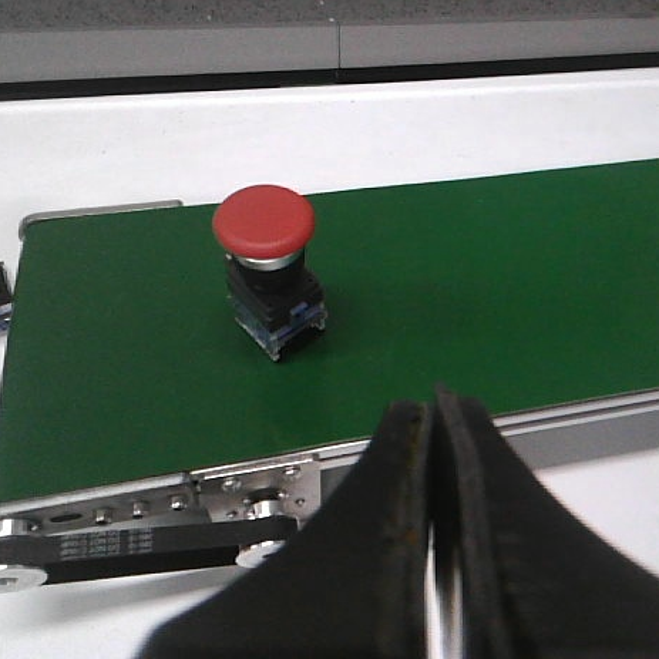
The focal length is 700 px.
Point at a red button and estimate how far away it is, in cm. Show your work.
Location: (265, 221)
Endpoints: (212, 222), (313, 222)
Size in the image = 313 − 212 = 101 px
Actual size ≈ 3.7 cm
Depth = focal length × actual size ÷ size in the image = 700 × 3.7 ÷ 101 = 25.6 cm
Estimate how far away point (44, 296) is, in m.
0.330
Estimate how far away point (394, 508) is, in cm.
8.1
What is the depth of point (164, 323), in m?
0.326
